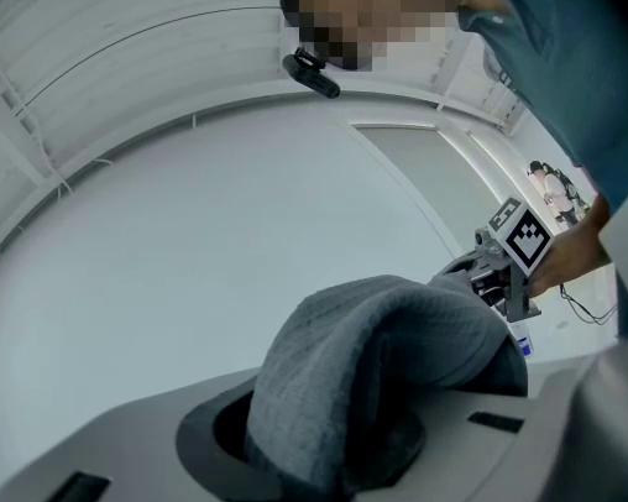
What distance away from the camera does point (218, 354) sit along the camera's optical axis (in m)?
0.507

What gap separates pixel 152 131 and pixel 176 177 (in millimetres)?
603

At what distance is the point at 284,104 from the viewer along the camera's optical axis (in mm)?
1190

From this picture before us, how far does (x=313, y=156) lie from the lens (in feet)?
3.115

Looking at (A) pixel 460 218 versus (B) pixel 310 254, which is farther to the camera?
(A) pixel 460 218

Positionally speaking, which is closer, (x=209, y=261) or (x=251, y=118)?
(x=209, y=261)

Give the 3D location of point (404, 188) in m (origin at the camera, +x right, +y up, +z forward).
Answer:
(0.489, 0.339, 0.956)

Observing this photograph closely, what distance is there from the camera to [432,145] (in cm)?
152.0

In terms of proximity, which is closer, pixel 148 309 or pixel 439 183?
pixel 148 309

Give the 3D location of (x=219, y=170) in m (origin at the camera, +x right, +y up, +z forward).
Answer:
(-0.454, 0.411, 0.818)

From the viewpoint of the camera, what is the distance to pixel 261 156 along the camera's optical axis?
895 millimetres

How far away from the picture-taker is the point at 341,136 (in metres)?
1.091

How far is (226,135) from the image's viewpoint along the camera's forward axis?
935 mm

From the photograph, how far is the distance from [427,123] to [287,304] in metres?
2.542

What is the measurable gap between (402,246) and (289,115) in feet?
3.578

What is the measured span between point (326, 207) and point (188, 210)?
1.996ft

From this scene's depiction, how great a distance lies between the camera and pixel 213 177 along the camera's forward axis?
0.795 metres

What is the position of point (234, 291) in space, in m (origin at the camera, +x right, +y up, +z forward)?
(-0.280, -0.140, 0.605)

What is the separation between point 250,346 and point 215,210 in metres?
0.568

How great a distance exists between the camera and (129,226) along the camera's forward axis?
2.035ft

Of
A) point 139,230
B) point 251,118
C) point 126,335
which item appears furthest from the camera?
point 251,118

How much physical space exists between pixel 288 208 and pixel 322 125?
2.440ft

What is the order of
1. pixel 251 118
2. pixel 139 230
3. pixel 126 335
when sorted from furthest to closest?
pixel 251 118, pixel 139 230, pixel 126 335
